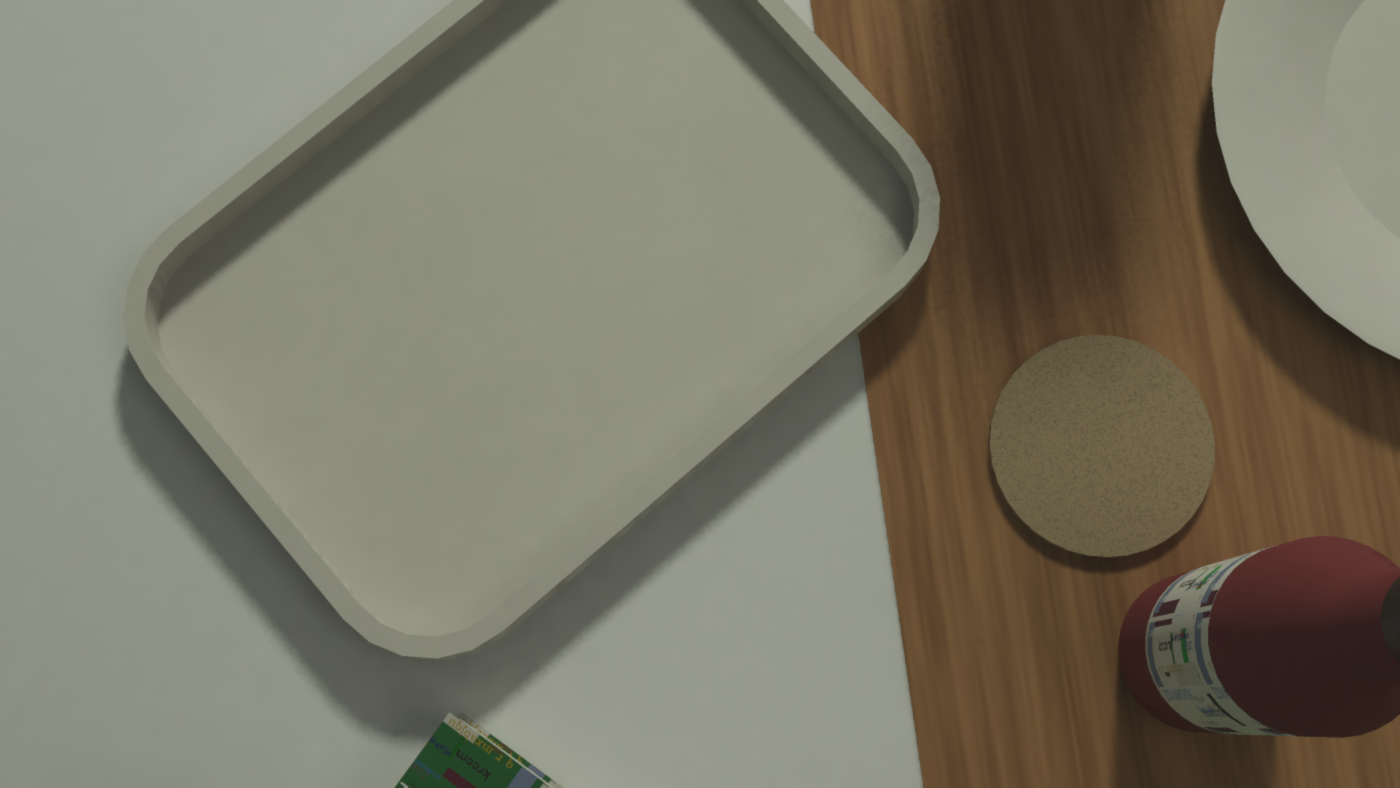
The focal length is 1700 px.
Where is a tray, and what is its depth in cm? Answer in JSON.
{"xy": [524, 292], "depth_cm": 66.8}
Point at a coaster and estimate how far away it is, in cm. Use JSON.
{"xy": [1101, 446], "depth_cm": 65.6}
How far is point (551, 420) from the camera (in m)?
0.658
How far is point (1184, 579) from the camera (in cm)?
59.7
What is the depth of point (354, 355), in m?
0.663
